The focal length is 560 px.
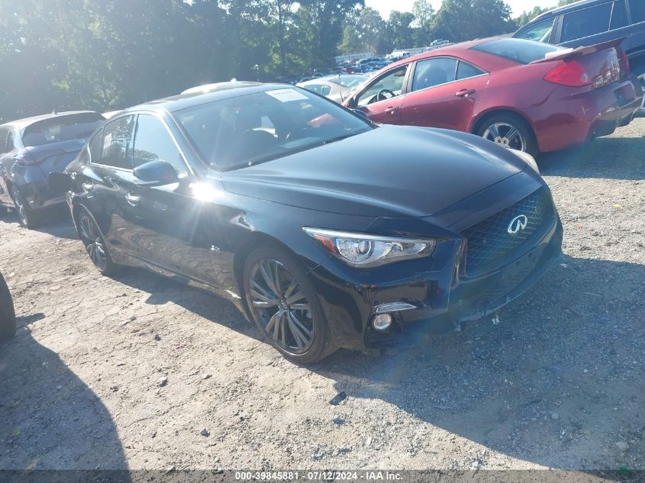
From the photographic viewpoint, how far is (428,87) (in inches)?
286

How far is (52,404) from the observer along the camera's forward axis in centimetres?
370

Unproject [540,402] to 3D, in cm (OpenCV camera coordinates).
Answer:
(110, 81, 283)

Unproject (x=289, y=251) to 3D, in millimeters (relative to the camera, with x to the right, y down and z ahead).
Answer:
(-184, 56, 3158)

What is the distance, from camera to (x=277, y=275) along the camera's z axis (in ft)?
11.0

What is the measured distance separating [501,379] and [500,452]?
1.83 feet

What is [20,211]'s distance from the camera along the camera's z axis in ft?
30.0

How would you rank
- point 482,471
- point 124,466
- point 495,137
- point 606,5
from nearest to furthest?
1. point 482,471
2. point 124,466
3. point 495,137
4. point 606,5

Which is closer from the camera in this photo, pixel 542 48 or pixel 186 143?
pixel 186 143

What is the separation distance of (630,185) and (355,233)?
3.91 m

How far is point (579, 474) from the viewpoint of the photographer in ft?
7.75

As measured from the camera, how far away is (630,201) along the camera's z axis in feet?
16.8

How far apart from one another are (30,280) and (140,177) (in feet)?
11.1

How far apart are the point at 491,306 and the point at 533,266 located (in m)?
0.51

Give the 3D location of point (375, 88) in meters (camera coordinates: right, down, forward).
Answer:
(0.77, -2.24, 8.22)

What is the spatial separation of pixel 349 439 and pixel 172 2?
47.0 metres

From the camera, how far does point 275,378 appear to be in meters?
3.49

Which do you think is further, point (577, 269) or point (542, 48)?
point (542, 48)

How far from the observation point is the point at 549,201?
11.8 ft

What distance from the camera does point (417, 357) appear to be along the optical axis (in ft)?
11.3

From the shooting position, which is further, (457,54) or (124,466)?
(457,54)

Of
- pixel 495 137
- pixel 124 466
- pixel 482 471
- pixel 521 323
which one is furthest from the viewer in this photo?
pixel 495 137

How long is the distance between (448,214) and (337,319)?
830 millimetres
